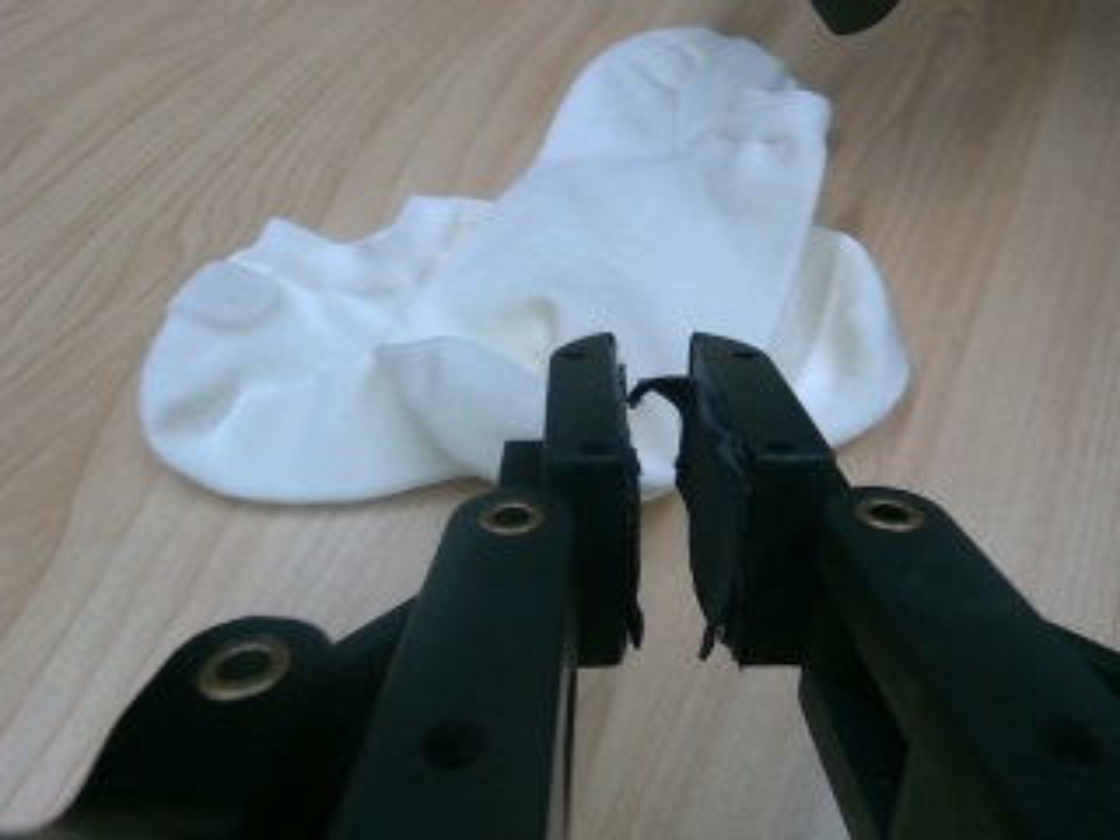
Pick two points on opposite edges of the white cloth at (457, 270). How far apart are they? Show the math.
True size ≈ 15.6 cm
Endpoints: (174, 304), (817, 229)
Apparent size = √((817 − 174)² + (304 − 229)²) = 647 px
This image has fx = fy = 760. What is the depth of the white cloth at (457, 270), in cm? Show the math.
Distance = focal length × true size / apparent size = 760 × 15.6 / 647 = 18.3 cm
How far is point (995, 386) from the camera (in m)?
0.176
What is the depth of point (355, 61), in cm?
24.7
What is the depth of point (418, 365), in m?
0.159
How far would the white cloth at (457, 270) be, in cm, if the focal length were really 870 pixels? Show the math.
Distance = focal length × true size / apparent size = 870 × 15.6 / 647 = 21.0 cm
